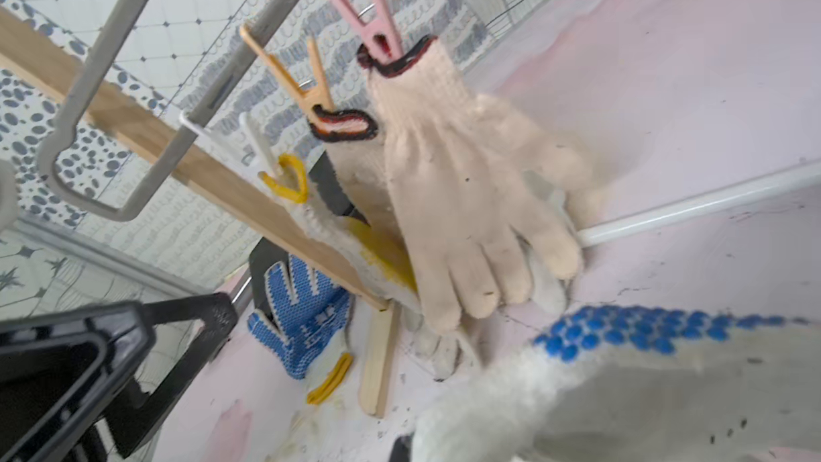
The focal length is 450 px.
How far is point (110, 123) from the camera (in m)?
0.30
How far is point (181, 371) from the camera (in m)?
0.21
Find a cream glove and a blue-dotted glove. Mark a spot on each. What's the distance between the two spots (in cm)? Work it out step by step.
Cream glove: pixel (463, 145), depth: about 29.4 cm
Blue-dotted glove: pixel (311, 304), depth: about 54.2 cm
Offset in the image plane: about 21.7 cm
Depth offset = 54.2 - 29.4 = 24.8 cm
Total distance = sqrt(offset in the image plane^2 + depth offset^2) = sqrt(21.7^2 + 24.8^2) = 33.0 cm
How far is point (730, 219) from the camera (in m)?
0.29
